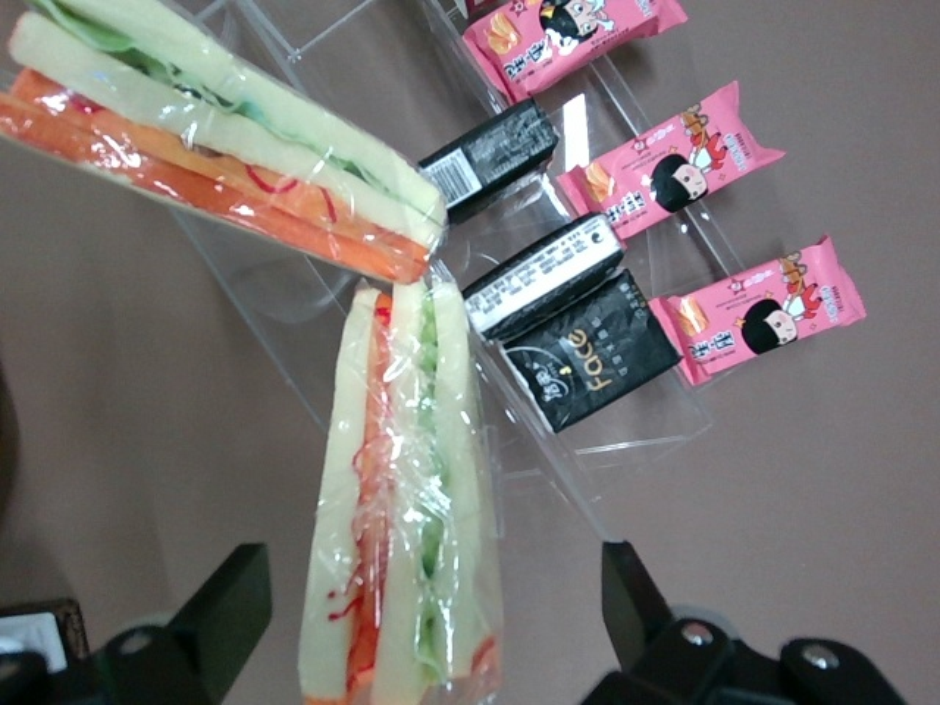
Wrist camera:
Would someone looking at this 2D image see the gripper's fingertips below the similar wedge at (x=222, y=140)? Yes.
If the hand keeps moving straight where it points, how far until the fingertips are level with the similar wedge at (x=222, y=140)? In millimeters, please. The similar wedge at (x=222, y=140): 30 millimeters.
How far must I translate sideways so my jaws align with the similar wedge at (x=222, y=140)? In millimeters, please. 67 millimeters left, roughly.
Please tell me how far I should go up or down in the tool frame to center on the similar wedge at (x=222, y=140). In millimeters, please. Move the gripper 115 millimeters up.
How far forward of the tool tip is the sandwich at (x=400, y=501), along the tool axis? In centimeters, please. 1.5 centimeters or so.
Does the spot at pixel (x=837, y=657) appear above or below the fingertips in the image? In the image, the spot at pixel (x=837, y=657) is below the fingertips.
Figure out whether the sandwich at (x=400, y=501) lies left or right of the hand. Pretty sure it's left.
